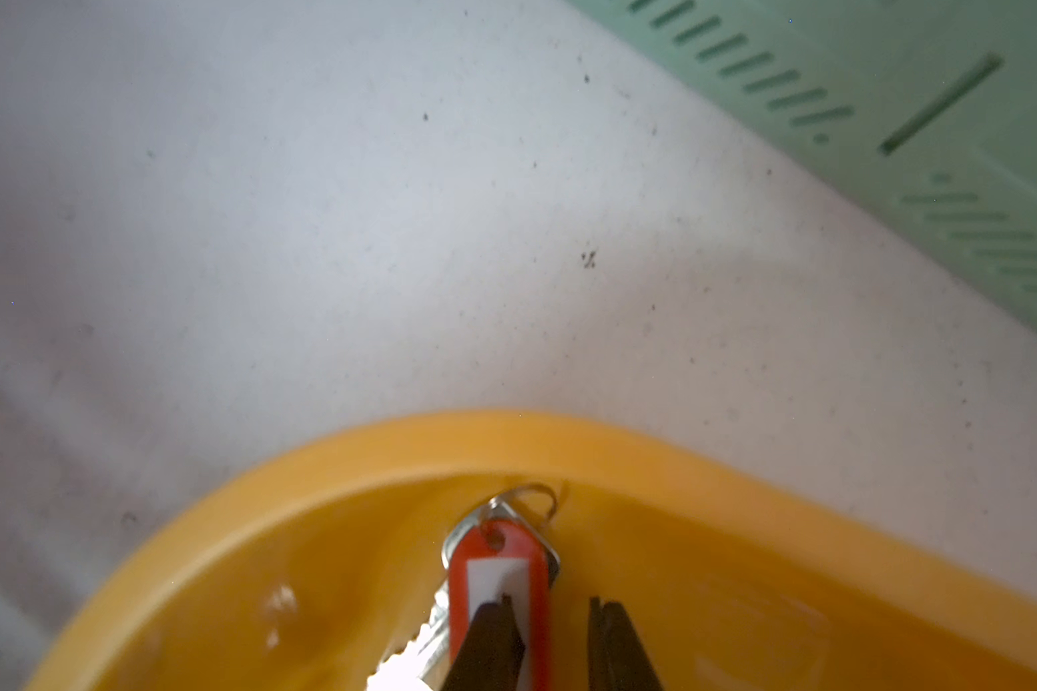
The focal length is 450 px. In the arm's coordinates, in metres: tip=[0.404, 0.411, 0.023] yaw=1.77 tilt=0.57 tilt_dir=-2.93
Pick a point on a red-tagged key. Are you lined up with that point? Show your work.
Red-tagged key: pixel (491, 573)
Where the gripper would land: (564, 617)
Error right in the image ≈ -0.015 m
Error up in the image ≈ 0.013 m
Image right, in the arm's axes = (cos(yaw), sin(yaw)) = (cos(1.77), sin(1.77)) = (-0.198, 0.980)
Image up, in the arm's axes = (-sin(yaw), cos(yaw)) = (-0.980, -0.198)
Move = error right × image right + error up × image up = -0.015 × (-0.198, 0.980) + 0.013 × (-0.980, -0.198) = (-0.010, -0.017) m
Target = tip + move = (0.404, 0.411) + (-0.010, -0.017) = (0.394, 0.394) m
Distance to move = √((-0.010)² + (-0.017)²) = 0.01972 m
Lined up (within 0.02 m)? 0.01972 < 0.02, so yes
